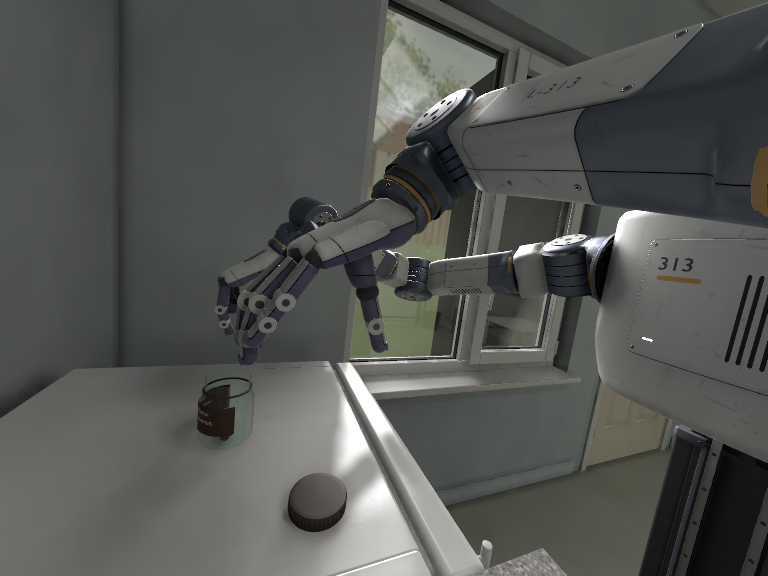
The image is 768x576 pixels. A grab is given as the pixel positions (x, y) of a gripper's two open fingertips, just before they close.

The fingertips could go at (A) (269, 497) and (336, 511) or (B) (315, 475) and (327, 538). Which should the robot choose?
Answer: B

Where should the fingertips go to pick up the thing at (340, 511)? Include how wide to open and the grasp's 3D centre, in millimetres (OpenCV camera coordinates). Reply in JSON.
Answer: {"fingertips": [[279, 503], [354, 502]], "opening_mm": 87, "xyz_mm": [-78, 253, 340]}

